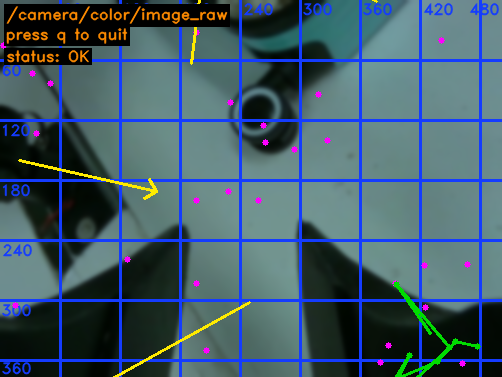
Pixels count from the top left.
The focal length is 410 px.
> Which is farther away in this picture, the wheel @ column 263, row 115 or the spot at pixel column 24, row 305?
Farther: the spot at pixel column 24, row 305
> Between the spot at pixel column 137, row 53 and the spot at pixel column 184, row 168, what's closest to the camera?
Going with the spot at pixel column 184, row 168.
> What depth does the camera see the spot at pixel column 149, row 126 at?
The spot at pixel column 149, row 126 sits about 48.5 cm away.
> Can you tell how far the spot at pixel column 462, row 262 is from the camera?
I'd say 30.0 cm.
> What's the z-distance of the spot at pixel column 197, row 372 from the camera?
Approximately 36.7 cm.
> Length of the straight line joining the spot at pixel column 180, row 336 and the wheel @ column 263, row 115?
About 22.0 cm.
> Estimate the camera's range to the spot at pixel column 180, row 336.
38.5 cm, roughly.
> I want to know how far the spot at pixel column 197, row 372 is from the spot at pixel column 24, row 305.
They're about 26.3 cm apart.
